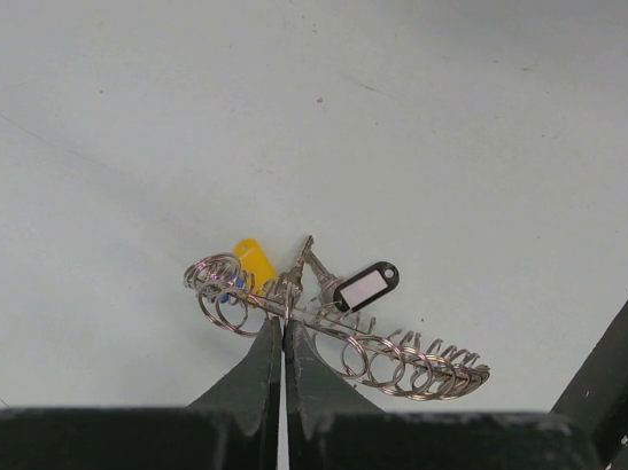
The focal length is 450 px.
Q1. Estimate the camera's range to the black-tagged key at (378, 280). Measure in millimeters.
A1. ~304 millimeters

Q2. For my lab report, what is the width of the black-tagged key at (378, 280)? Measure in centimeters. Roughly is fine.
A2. ~2 centimeters

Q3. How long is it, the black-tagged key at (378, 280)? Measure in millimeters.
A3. ~48 millimeters

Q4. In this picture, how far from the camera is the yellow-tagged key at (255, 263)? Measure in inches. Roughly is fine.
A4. ~12 inches

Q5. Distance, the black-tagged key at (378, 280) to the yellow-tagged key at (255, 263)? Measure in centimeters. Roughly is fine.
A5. ~9 centimeters

